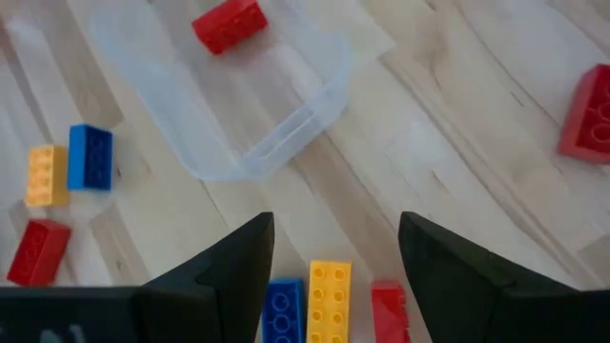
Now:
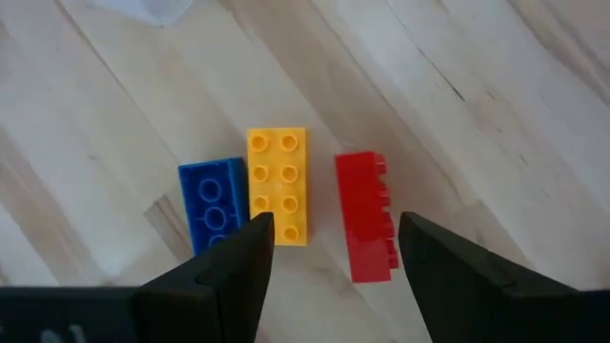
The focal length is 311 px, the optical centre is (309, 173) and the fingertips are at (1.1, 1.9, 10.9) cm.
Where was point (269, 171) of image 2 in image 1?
[324, 293]
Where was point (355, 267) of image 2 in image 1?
out of view
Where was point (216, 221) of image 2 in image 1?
[282, 325]
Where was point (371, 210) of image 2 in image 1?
[395, 329]
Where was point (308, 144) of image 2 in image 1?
[352, 275]
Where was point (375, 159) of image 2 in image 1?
[398, 293]
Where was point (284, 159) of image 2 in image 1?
[335, 286]
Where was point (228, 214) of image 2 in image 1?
[291, 321]
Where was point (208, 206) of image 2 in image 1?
[277, 313]
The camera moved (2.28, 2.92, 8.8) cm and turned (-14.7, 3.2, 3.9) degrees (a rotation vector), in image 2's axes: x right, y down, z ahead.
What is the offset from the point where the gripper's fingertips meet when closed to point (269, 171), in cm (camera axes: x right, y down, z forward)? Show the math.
In image 1: (324, 293)
Lens distortion: small
Corrected for the turn = (324, 293) rotated by (14.7, -3.2, -3.9) degrees = (311, 207)
Parallax in x = 311 − 269 = 42 px
Pixels from centre = 311 − 309 = 2 px
Depth = (focal length × move right − pixels from centre × move ahead) ÷ parallax = (311 × 2.28 − 2 × 8.8) ÷ 42 = (709.08 − 17.6) ÷ 42 = 691.48 ÷ 42 = 16.5 cm
Right of the camera = (x − centre x) × depth ÷ focal length = (269 − 309) × 16.5 ÷ 311 = -2.1 cm
Down from the camera = (y − centre y) × depth ÷ focal length = (171 − 173) × 16.5 ÷ 311 = -0.1 cm
From the fingertips = (right, down, depth) − fingertips = (-2.1, -0.1, 16.5) − (1.1, 1.9, 10.9) = (-3.2, -2.0, 5.6) cm
Between the fingers? no
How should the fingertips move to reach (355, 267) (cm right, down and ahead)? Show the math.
In image 1: out of view, so can't triangulate
Depth ≈ 14.7 cm
Right of the camera = (x − centre x) × depth ÷ focal length = (355 − 309) × 14.7 ÷ 311 = 2.2 cm
Down from the camera = (y − centre y) × depth ÷ focal length = (267 − 173) × 14.7 ÷ 311 = 4.4 cm
From the fingertips = (right, down, depth) − fingertips = (2.2, 4.4, 14.7) − (1.1, 1.9, 10.9) = (1.1, 2.5, 3.8) cm
Between the fingers? no
